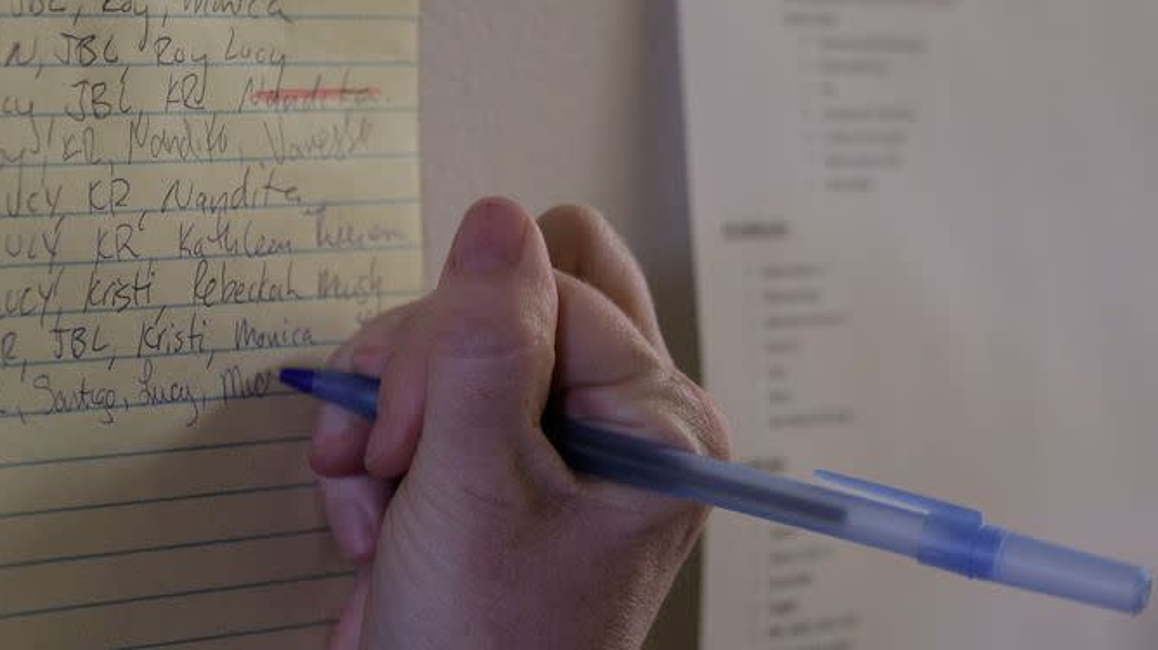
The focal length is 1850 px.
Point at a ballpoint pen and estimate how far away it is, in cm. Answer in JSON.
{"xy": [815, 507], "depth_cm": 28.9}
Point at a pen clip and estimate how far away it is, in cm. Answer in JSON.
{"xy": [898, 498], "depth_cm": 29.2}
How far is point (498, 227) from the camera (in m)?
0.31
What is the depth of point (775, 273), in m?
0.38
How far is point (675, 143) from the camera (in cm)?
37.6
